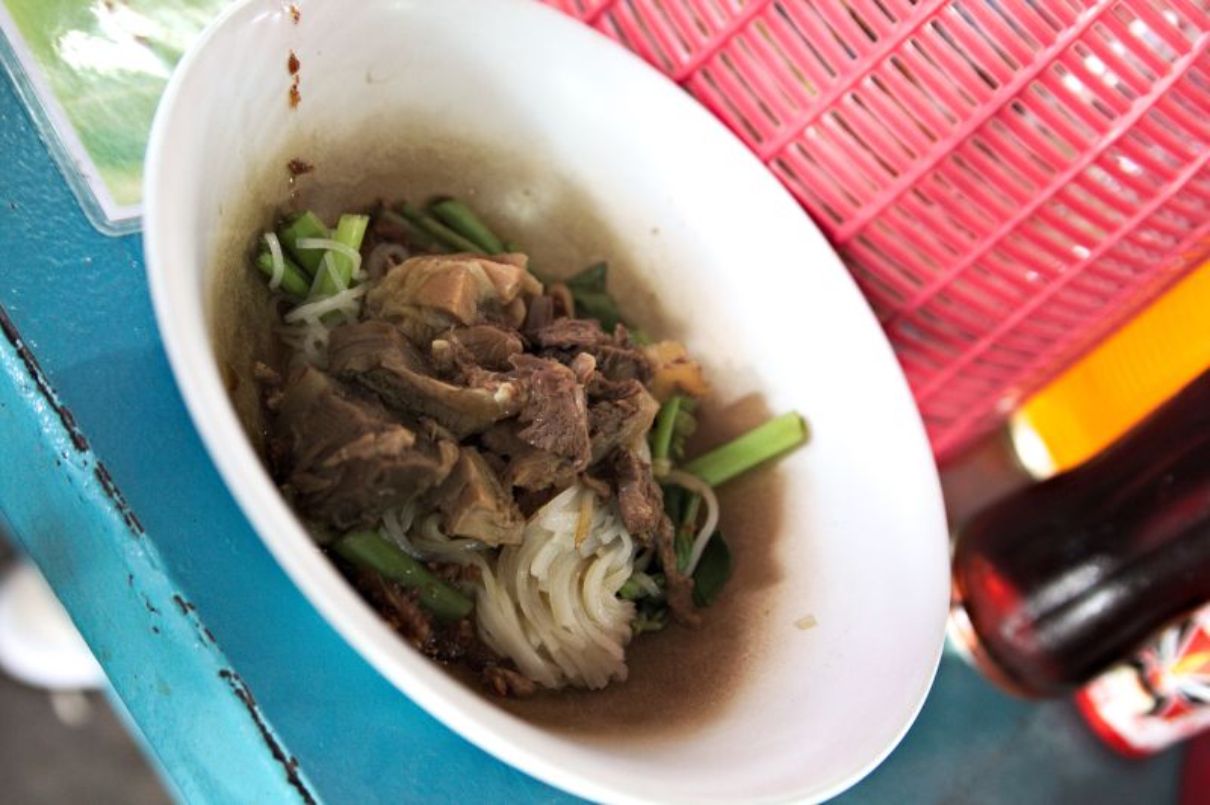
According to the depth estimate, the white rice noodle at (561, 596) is 28.9 centimetres from the camera.
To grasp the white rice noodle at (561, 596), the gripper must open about 3.8 centimetres.
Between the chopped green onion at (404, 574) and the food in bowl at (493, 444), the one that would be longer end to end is the food in bowl.
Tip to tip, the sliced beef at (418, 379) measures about 3.5 centimetres.
